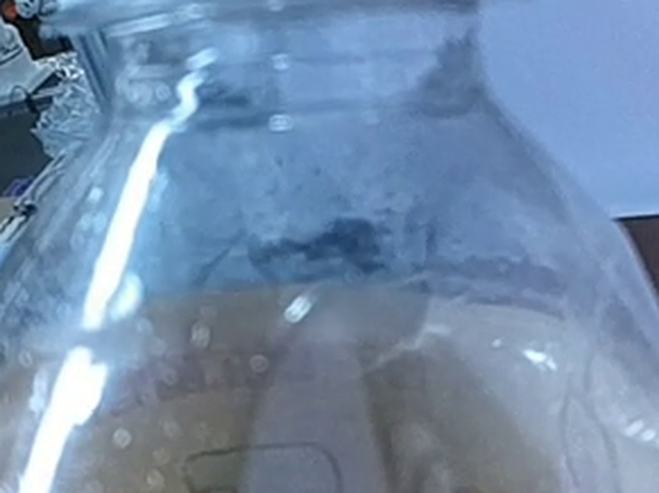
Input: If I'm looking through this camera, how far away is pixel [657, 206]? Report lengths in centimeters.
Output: 67.9 cm
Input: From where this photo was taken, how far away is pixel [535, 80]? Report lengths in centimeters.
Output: 63.8 cm
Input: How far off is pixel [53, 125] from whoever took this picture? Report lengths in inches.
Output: 42.7 in
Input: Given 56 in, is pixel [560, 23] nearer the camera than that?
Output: yes
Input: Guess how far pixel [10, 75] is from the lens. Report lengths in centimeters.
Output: 128.1 cm
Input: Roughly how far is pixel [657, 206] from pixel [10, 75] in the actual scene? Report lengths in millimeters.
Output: 1103 mm
